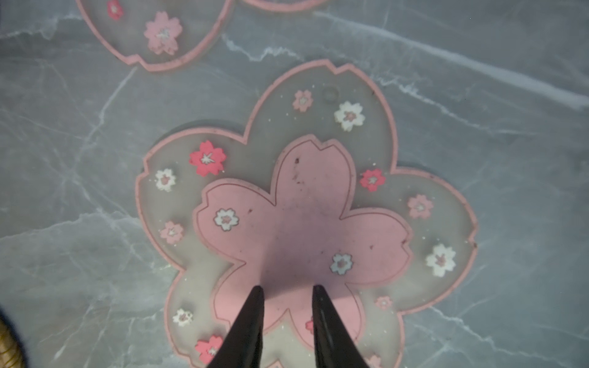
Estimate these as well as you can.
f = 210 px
Input: From the fingertips, how far forward (along the gripper axis) is the pink flower coaster located at (287, 221)? Reply in plain English.
Output: 17 mm more.
Input: Compute the up-down displacement of the pink flower coaster located at (287, 221) from the gripper's pointing axis in the gripper's own frame. Reply in plain English.
Output: 27 mm up in the tool frame.
